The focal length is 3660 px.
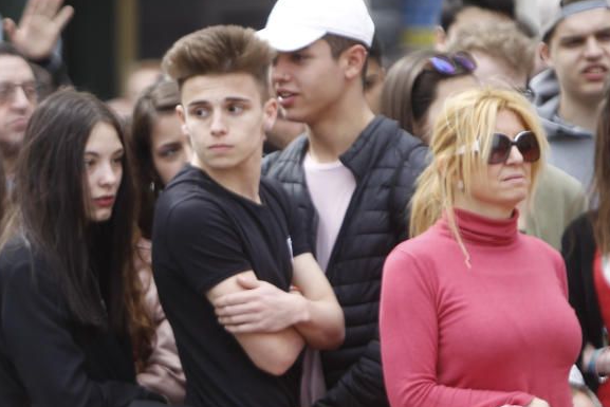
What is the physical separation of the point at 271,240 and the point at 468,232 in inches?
24.9

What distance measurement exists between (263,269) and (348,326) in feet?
2.23

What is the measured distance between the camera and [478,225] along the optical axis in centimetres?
1085

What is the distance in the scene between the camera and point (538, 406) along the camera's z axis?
416 inches

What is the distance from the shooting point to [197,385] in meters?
11.0

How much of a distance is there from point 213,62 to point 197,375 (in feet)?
3.10

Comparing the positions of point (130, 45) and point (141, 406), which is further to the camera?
point (130, 45)

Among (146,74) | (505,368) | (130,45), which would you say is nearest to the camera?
(505,368)

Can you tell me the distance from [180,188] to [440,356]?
37.5 inches

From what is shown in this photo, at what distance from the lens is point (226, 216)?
10.8 metres

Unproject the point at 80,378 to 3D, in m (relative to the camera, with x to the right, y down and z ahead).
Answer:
(-0.68, 0.53, 11.12)

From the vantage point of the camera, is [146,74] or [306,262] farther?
[146,74]

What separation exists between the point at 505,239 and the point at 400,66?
2717mm

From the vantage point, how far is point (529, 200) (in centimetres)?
1143

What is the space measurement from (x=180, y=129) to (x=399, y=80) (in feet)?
2.71

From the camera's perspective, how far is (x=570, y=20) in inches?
597

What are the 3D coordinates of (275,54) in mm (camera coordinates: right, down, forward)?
(-95, -481, 11795)

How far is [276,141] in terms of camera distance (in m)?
15.3

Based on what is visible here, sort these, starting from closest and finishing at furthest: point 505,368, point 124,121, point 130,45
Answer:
point 505,368 → point 124,121 → point 130,45

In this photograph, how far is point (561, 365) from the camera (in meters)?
10.8

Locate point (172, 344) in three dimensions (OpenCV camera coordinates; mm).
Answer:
(-434, 462, 12013)

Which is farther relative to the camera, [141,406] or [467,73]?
[467,73]

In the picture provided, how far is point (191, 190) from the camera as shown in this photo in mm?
10887
